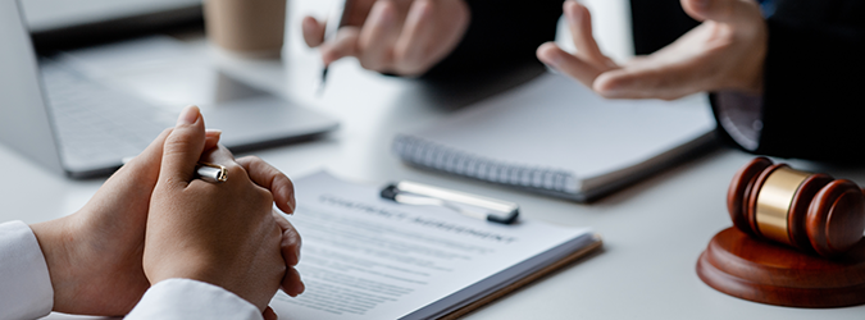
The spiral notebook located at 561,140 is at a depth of 85.5 centimeters.
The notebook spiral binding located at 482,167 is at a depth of 81.6 centimeters.
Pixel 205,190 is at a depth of 61.4 centimeters.
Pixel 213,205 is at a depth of 61.0 centimeters.
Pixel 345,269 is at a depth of 67.8 centimeters.
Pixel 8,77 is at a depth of 83.5 centimeters.
